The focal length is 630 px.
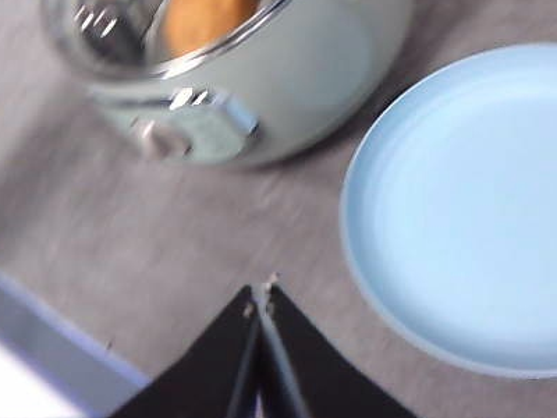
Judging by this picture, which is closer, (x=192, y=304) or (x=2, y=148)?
(x=192, y=304)

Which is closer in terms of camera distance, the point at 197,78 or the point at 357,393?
the point at 357,393

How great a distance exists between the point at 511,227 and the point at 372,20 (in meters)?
0.151

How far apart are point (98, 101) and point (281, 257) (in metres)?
0.165

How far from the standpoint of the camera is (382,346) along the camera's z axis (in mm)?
382

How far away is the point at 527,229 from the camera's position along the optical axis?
0.367m

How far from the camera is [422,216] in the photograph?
39.7 centimetres

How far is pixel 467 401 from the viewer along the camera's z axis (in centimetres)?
35.0

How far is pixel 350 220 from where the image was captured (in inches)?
15.82

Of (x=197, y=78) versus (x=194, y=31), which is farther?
(x=194, y=31)

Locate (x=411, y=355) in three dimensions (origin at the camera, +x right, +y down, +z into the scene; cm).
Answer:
(7.7, 8.5, 37.2)

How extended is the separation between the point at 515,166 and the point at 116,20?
30.6 cm

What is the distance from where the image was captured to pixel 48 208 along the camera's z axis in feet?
1.848

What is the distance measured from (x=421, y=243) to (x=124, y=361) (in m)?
0.230

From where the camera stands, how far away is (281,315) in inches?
4.56

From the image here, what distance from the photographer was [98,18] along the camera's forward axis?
45.8cm

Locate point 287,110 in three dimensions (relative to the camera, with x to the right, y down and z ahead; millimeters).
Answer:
(6, -62, 395)

